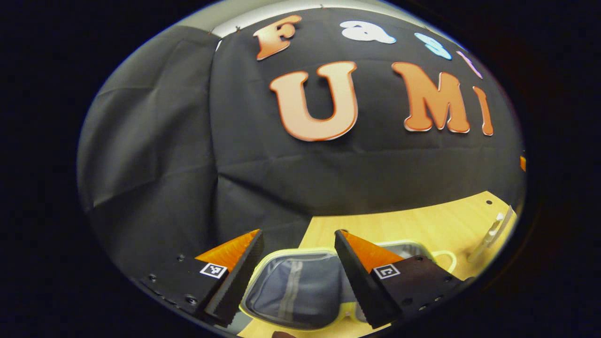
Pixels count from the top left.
Which is at less depth: the worktop located at [399, 225] or the spot at [360, 272]?
the spot at [360, 272]

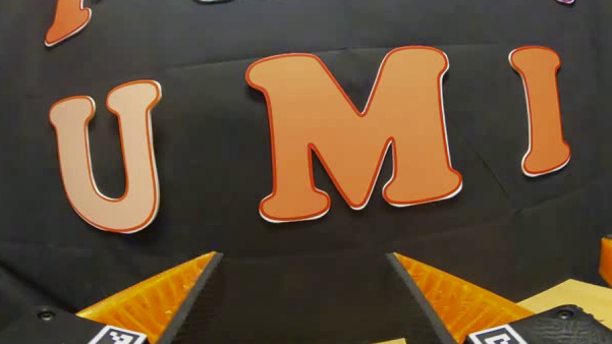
Which is at less depth: the spot at [530, 323] or the spot at [426, 7]?
the spot at [530, 323]

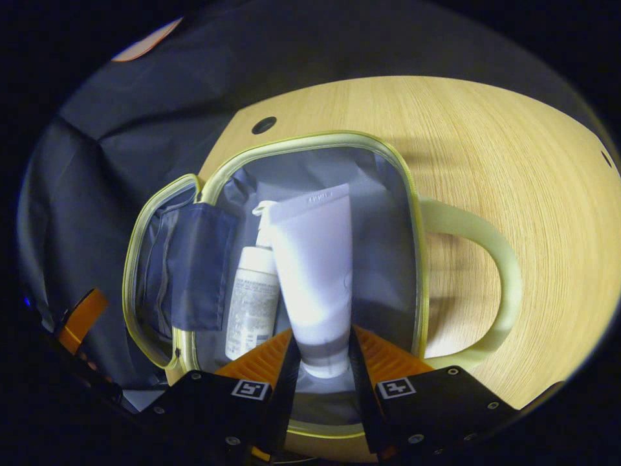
Which is at less depth: the spot at [218, 317] or the small suitcase located at [415, 213]?
the small suitcase located at [415, 213]

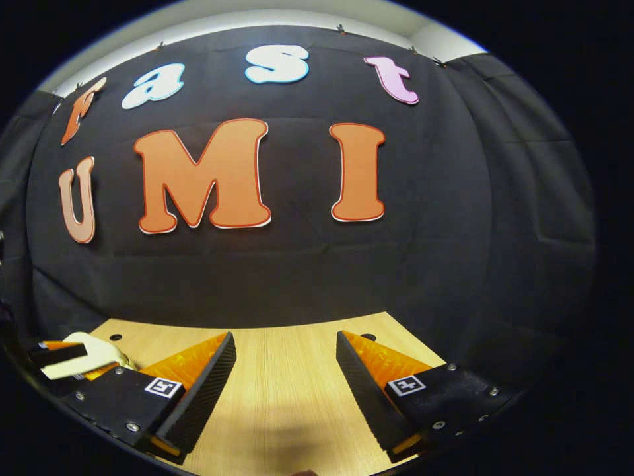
Which is at less depth: the spot at [364, 394] or the spot at [181, 335]?
the spot at [364, 394]

